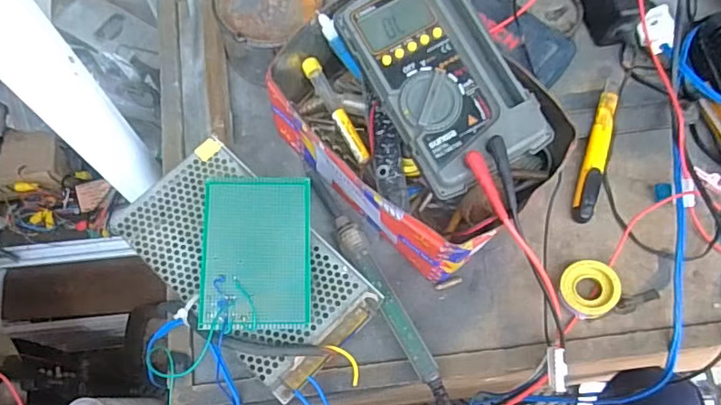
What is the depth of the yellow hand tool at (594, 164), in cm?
49.2
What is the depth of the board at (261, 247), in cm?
41.0
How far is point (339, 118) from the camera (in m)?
0.47
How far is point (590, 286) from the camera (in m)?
0.45
